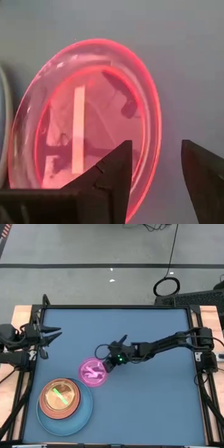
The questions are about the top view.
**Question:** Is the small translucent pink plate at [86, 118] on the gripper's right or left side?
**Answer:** Left.

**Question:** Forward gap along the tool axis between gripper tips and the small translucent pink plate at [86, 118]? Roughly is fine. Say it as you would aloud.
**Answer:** Five centimetres.

